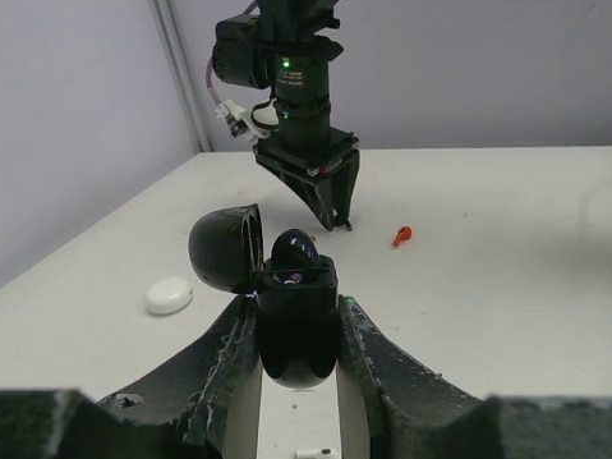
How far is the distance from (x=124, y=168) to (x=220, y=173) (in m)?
0.159

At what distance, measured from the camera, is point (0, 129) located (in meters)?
0.647

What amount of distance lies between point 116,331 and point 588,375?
419 millimetres

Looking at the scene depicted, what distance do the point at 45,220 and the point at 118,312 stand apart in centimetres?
26.5

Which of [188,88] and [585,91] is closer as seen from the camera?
[585,91]

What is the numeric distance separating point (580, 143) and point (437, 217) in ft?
0.937

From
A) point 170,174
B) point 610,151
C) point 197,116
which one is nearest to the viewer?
point 610,151

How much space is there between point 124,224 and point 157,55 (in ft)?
1.090

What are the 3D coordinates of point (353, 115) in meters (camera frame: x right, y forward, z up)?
(0.077, 0.833, 0.187)

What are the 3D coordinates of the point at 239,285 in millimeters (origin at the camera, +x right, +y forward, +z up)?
(-16, 124, -14)

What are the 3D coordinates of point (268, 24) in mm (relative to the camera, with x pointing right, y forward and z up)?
(-34, 465, 187)

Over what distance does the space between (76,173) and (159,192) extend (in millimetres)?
129

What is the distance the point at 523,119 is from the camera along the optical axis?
2.364 feet

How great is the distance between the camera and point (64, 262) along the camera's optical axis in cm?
66.1

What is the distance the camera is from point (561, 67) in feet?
2.193

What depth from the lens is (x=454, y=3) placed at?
68.7 cm

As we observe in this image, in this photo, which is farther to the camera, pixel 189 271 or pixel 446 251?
pixel 189 271

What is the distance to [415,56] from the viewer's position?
74.3 cm

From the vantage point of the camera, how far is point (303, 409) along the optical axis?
1.209 ft

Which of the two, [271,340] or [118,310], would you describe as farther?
[118,310]

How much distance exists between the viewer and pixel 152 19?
2.844 feet

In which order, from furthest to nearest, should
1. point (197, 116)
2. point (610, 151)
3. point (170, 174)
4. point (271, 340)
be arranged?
point (197, 116), point (170, 174), point (610, 151), point (271, 340)

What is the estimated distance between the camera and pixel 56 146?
2.361 feet
